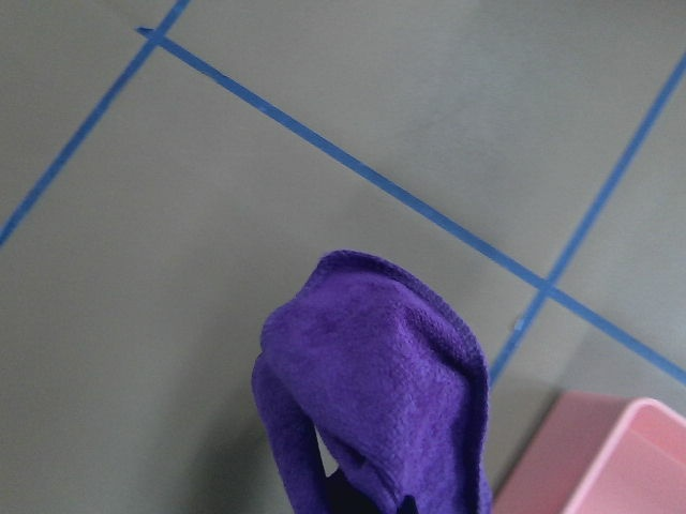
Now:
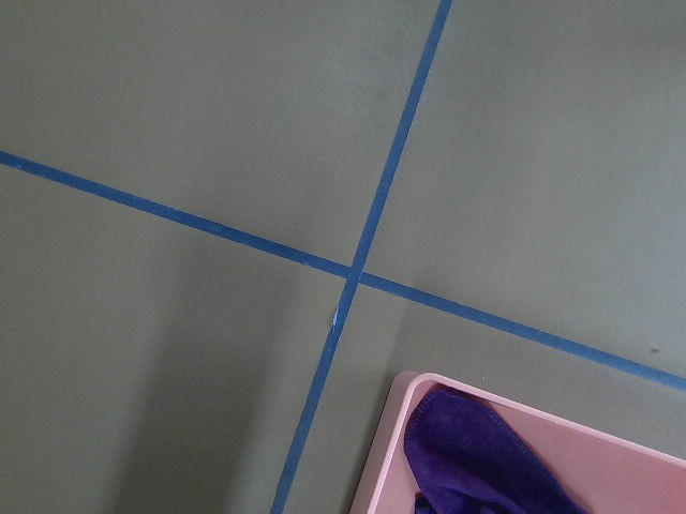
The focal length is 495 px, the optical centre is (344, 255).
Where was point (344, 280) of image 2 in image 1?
[536, 290]
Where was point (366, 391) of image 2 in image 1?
[532, 399]
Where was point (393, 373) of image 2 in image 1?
[561, 389]
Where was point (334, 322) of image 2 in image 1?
[516, 327]
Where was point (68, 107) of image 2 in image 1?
[319, 64]
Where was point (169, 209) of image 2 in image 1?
[390, 182]
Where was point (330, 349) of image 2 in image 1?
[508, 351]
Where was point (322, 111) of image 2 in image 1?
[550, 127]
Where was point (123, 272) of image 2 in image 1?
[335, 229]
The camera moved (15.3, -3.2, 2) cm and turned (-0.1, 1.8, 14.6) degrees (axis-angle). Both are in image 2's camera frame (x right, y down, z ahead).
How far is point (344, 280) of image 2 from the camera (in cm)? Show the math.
Same point in image 1: (536, 290)
Lens distortion: small
Corrected for the turn = (536, 290) rotated by (0.1, -1.8, -14.6) degrees = (521, 242)
Parallax in x = 521 - 344 = 177 px
Pixels from centre = 521 - 344 = 177 px
Depth = (focal length * move right - pixels from centre * move ahead) / parallax = (495 * 15.3 - 177 * 2) / 177 = (7573.5 - 354) / 177 = 7219.5 / 177 = 40.8 cm
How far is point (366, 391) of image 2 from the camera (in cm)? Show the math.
Same point in image 1: (532, 399)
Lens distortion: small
Corrected for the turn = (532, 399) rotated by (0.1, -1.8, -14.6) degrees = (544, 347)
Parallax in x = 544 - 366 = 178 px
Pixels from centre = 544 - 344 = 200 px
Depth = (focal length * move right - pixels from centre * move ahead) / parallax = (495 * 15.3 - 200 * 2) / 178 = (7573.5 - 400) / 178 = 7173.5 / 178 = 40.3 cm
